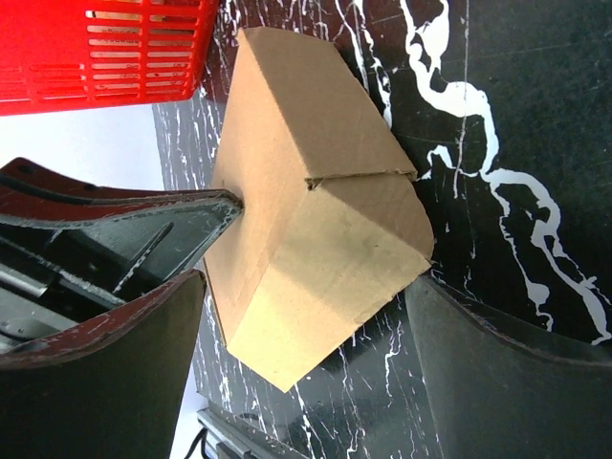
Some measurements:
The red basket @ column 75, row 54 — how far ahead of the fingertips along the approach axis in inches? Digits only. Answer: 10.2
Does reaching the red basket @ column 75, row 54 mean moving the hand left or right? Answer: left
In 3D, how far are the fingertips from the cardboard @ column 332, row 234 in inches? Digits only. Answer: 1.0
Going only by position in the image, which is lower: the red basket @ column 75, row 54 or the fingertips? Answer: the fingertips
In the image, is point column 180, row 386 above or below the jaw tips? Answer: below
